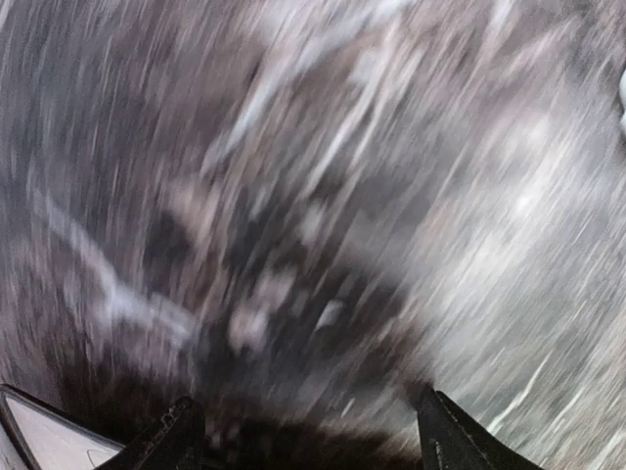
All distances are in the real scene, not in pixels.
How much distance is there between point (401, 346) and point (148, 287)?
0.074 metres

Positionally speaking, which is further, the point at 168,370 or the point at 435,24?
the point at 168,370

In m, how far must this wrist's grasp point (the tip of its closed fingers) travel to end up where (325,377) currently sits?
0.013

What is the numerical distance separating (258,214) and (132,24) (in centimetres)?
6.3

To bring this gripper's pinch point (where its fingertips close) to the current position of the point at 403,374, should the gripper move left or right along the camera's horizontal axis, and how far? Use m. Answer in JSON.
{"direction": "right", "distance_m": 0.027}

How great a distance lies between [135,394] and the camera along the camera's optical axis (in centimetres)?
10.3

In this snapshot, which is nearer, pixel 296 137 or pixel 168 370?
pixel 296 137

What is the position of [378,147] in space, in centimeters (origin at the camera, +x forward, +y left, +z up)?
(7.5, -1.7, 2.1)

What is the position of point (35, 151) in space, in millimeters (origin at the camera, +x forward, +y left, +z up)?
(80, 85, 27)

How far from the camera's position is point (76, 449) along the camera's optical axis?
111mm

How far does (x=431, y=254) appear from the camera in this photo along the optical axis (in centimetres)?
8.1

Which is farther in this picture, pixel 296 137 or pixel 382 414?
pixel 382 414

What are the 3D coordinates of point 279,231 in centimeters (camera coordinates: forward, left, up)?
(8.2, 0.6, 0.1)

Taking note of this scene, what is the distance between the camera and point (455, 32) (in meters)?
0.065

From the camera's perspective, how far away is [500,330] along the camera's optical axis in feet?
0.281

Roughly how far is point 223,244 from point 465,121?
6.7 centimetres

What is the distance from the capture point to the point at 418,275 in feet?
0.271

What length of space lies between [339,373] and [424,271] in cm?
3.9

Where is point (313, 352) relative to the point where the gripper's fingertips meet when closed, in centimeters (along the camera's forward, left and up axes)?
(-0.1, 0.0, 2.1)

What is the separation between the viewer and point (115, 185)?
81 millimetres

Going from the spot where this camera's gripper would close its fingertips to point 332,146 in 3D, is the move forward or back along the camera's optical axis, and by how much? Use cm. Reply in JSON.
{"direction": "back", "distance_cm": 1.7}

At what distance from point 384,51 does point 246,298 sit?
2.79 inches

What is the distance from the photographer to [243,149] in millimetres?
77

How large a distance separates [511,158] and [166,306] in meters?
0.102

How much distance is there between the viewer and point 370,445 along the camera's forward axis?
0.102 m
